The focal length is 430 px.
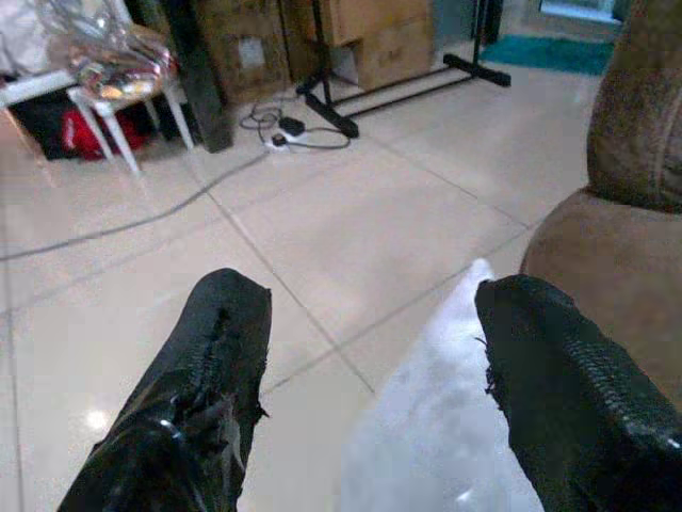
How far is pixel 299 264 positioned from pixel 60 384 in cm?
53.6

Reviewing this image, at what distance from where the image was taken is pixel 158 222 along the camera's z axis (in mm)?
1184

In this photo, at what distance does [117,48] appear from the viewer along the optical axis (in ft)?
3.80

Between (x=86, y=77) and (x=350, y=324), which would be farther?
(x=86, y=77)

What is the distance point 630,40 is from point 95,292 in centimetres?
108.6

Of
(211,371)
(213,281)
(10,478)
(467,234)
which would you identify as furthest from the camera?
(467,234)

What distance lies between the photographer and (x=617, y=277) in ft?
1.30

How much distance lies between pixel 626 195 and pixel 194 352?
1.710ft

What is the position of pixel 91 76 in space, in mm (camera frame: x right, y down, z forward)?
(-705, -489, 1190)

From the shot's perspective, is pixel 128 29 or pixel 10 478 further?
pixel 128 29

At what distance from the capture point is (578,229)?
46.5 cm

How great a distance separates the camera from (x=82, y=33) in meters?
1.11

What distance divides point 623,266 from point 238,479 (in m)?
0.43

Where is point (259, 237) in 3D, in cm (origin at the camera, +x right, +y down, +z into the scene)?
(-21.4, -3.7, 108.9)

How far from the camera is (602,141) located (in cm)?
45.1

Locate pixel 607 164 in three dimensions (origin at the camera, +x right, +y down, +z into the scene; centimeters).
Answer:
(28.0, -9.3, 45.9)

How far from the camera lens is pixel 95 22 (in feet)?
3.63

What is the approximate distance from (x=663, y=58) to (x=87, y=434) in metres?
0.97

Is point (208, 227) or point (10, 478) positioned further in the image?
point (208, 227)

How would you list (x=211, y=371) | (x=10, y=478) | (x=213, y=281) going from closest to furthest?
(x=211, y=371) → (x=213, y=281) → (x=10, y=478)

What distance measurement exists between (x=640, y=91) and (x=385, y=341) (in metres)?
0.57

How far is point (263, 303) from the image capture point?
9.2cm

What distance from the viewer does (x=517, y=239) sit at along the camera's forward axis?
97.7cm
